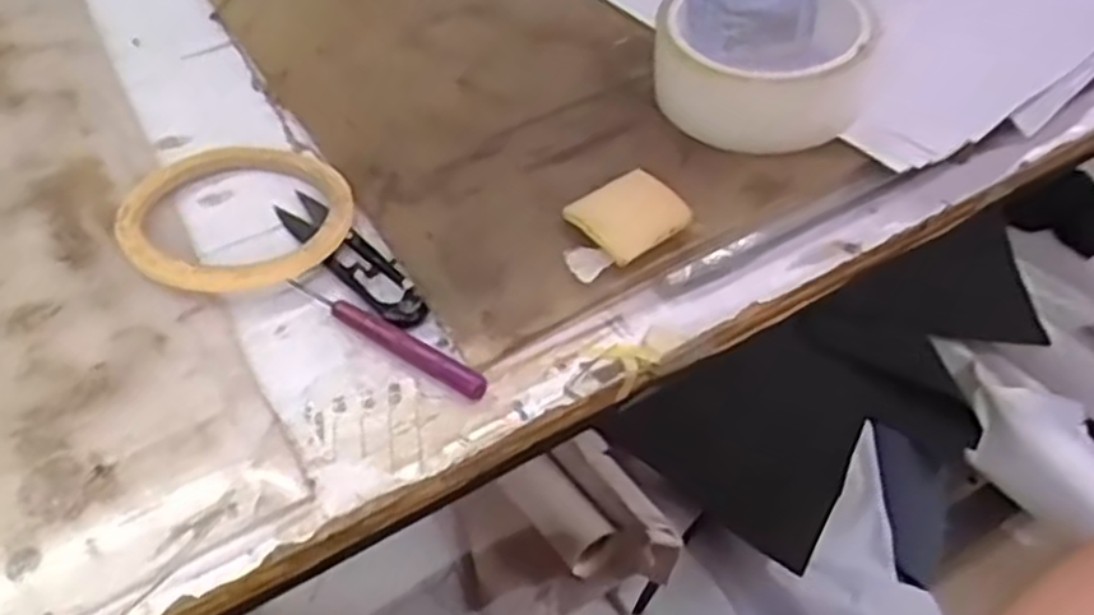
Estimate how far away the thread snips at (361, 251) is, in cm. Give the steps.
Edges: (275, 205), (414, 327)
Real span ~ 7.6 cm
Span in pixels = sqrt((414 - 275)**2 + (327 - 205)**2) = 185 px
Focal length ~ 930 px
Distance from the camera = focal length * real span / span in pixels = 930 * 7.6 / 185 = 38.2 cm
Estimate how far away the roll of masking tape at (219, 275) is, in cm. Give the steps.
Edges: (113, 229), (354, 203)
Real span ~ 10.5 cm
Span in pixels = sqrt((354 - 113)**2 + (229 - 203)**2) = 242 px
Distance from the camera = focal length * real span / span in pixels = 930 * 10.5 / 242 = 40.4 cm
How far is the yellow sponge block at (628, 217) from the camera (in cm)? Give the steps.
Edges: (562, 210), (692, 215)
Real span ~ 5.2 cm
Span in pixels = sqrt((692 - 562)**2 + (215 - 210)**2) = 130 px
Distance from the camera = focal length * real span / span in pixels = 930 * 5.2 / 130 = 37.2 cm
